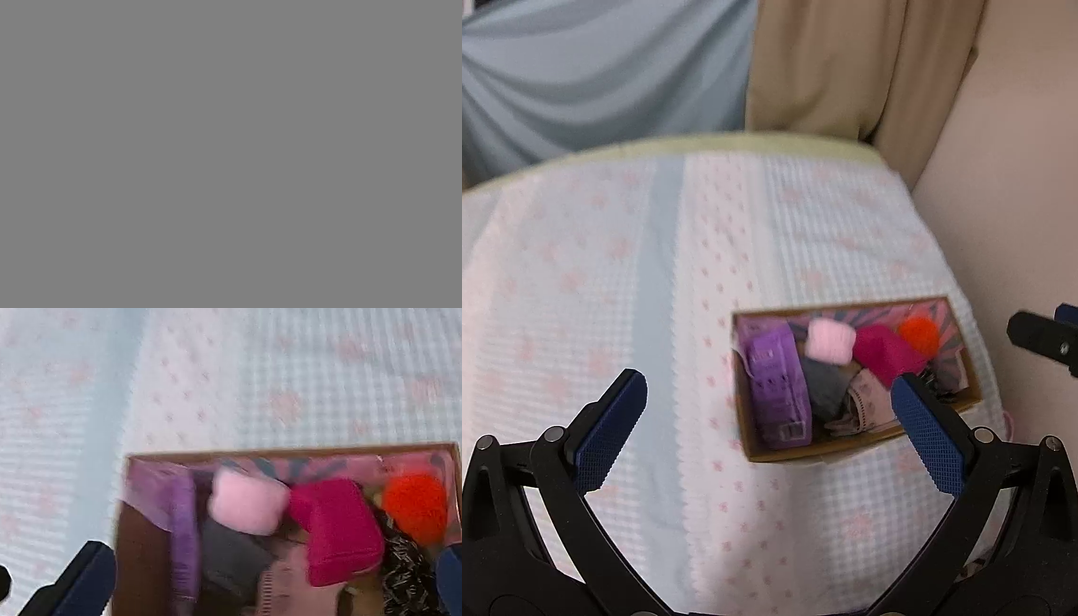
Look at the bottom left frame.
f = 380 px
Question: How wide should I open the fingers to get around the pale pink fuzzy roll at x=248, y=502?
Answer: 6.8 cm

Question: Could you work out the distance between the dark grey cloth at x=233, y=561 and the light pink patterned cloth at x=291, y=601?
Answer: 6.2 cm

